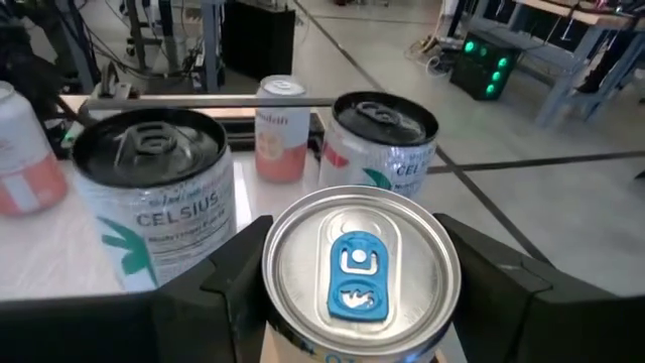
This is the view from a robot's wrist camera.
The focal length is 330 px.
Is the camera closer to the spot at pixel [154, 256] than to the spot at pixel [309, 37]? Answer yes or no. Yes.
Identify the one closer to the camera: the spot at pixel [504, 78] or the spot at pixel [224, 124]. The spot at pixel [224, 124].
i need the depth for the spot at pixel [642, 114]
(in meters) Roughly 3.18 m.
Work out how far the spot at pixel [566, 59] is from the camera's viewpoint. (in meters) Roughly 2.64 m.
